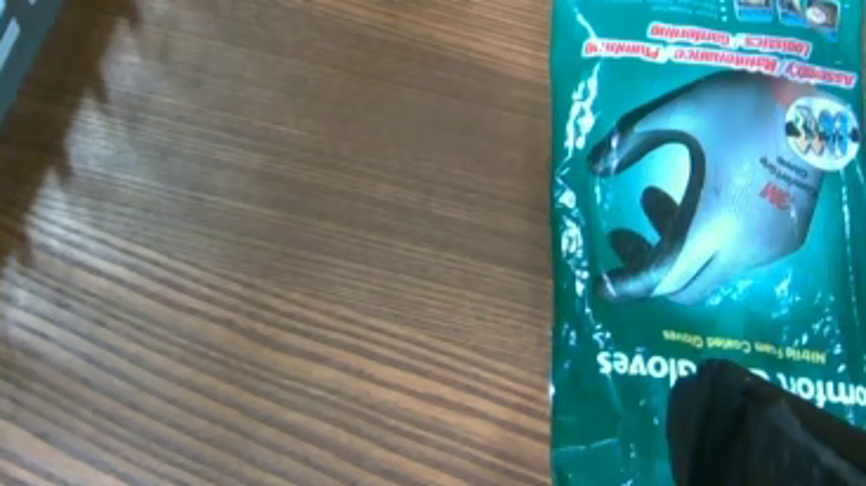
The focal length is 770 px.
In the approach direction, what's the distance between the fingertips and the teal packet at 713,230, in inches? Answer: About 7.0 inches
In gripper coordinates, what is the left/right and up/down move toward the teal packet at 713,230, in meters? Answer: 0.153 meters to the right / 0.093 meters down
